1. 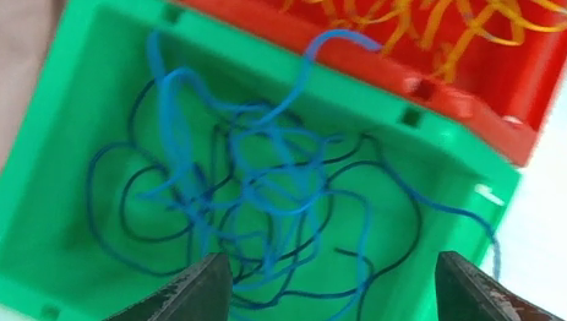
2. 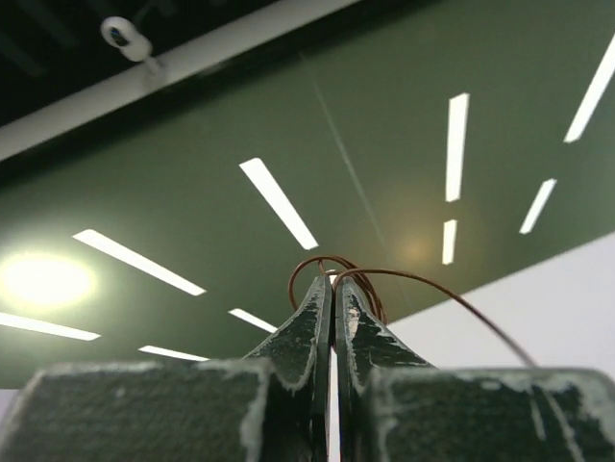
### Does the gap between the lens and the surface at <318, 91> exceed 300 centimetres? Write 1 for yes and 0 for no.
0

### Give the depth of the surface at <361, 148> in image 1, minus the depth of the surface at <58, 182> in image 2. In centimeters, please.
-100.4 centimetres.

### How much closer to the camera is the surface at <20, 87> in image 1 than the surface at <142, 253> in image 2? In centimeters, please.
91.2 centimetres.

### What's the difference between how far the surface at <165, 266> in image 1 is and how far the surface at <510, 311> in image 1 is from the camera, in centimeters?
16.3 centimetres.

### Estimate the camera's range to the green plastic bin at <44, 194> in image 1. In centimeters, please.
20.5 centimetres.

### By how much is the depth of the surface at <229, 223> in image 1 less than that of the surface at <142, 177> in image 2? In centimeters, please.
94.6 centimetres.

